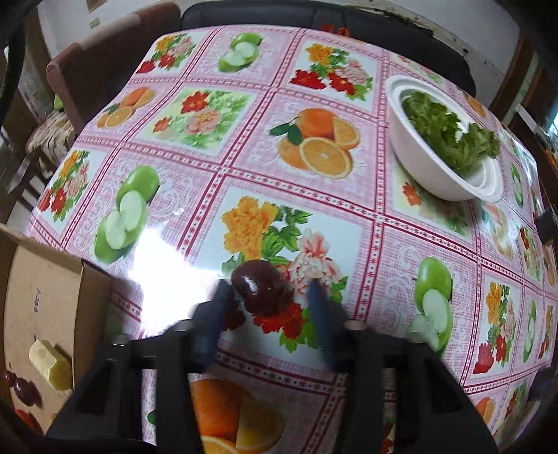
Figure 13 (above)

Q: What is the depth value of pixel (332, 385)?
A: Depth: 9.9 cm.
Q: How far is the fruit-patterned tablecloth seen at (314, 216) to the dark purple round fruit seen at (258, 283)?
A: Just about 6.3 cm.
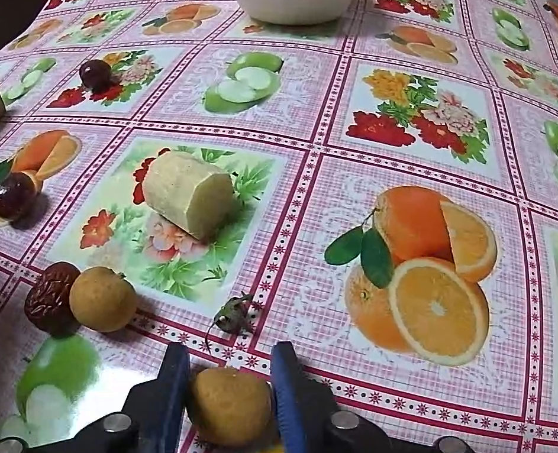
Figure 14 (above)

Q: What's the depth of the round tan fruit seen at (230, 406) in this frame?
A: 9.7 cm, roughly.
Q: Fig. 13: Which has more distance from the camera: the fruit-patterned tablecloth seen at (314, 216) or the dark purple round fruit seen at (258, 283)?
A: the fruit-patterned tablecloth
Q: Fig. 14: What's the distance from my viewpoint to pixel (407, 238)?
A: That's 16.0 cm.
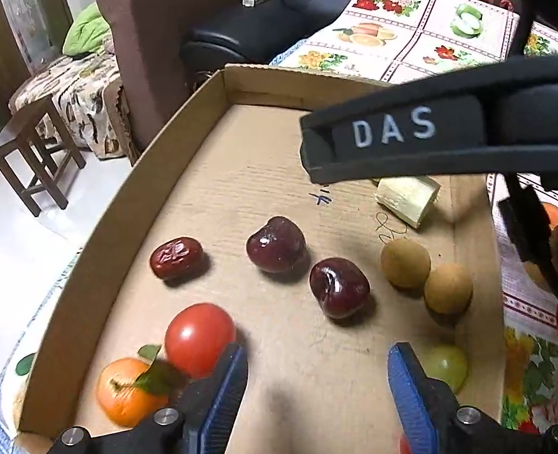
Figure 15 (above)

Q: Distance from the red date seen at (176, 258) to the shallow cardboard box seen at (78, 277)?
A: Estimated: 5.6 cm.
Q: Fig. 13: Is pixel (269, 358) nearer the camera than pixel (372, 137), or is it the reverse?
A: Going with pixel (269, 358).
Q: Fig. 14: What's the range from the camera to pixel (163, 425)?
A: Pixel (163, 425) sits about 7.3 cm away.
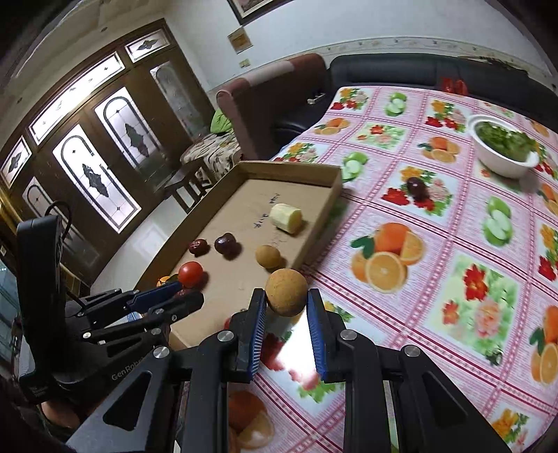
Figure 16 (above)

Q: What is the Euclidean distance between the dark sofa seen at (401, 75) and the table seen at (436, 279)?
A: ~142.1 cm
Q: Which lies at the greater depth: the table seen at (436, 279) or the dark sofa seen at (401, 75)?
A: The dark sofa is deeper.
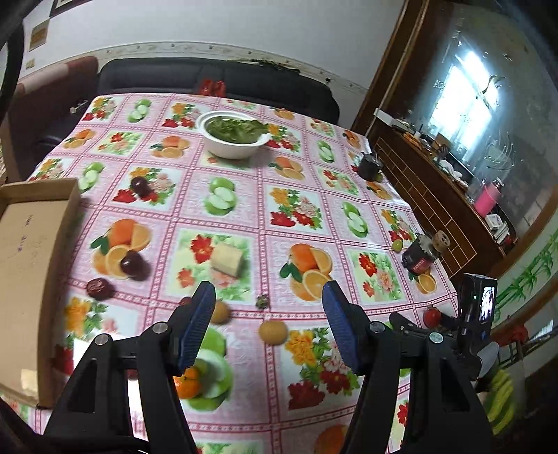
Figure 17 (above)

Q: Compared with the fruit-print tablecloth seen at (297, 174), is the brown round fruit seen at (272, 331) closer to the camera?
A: yes
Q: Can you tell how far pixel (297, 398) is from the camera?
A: Depth: 16.0 cm.
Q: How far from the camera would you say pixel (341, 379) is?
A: Around 18.2 cm.
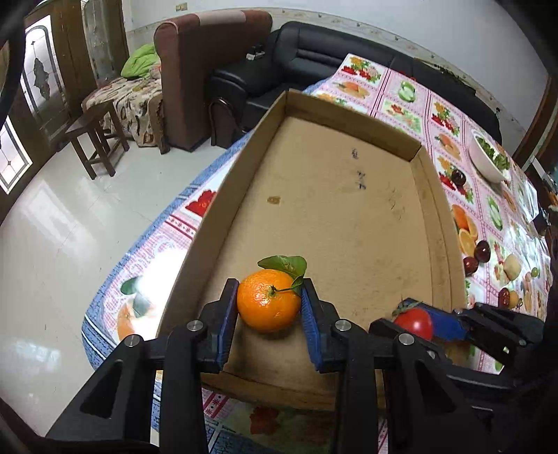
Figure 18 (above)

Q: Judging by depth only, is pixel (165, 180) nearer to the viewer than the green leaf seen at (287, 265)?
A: no
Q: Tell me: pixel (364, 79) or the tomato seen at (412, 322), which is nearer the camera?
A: Should be the tomato seen at (412, 322).
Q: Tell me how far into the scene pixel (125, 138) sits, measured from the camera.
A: Looks like 133.7 cm.
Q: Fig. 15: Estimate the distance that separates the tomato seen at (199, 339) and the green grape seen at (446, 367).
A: It comes to 11.0 cm.
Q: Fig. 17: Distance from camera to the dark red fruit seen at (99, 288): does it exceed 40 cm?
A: no
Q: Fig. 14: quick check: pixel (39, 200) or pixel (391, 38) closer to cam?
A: Pixel (39, 200), it seems.
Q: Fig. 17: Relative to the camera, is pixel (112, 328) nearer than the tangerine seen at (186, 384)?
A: no
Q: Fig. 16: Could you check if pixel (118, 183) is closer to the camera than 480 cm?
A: yes
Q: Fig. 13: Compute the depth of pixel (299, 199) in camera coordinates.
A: 14.9 cm.
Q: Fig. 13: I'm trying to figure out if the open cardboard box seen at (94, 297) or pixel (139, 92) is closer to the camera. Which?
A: The open cardboard box seen at (94, 297) is nearer the lens.
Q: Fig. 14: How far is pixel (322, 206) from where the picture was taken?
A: The camera is 17.2 cm from pixel (322, 206).
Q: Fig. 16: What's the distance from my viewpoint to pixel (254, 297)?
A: Depth: 10.9 cm.
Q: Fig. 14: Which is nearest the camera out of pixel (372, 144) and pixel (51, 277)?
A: Pixel (51, 277) is nearer the lens.
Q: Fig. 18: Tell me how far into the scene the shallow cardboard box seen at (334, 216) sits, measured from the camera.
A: About 18.0 cm.
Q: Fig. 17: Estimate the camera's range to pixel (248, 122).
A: About 37.1 cm.
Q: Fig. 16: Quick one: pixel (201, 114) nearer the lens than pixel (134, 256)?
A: no
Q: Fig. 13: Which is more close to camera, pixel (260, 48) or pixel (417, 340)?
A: Going with pixel (417, 340).
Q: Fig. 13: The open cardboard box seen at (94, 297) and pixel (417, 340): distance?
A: I'd say 17.3 cm.
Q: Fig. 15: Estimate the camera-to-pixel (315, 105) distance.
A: Somewhere near 27.1 cm.
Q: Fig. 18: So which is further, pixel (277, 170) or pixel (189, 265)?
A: That would be pixel (277, 170).
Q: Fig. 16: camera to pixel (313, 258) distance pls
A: I'd estimate 24.4 cm.
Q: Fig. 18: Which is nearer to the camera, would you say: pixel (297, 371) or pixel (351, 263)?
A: Pixel (297, 371) is nearer the lens.
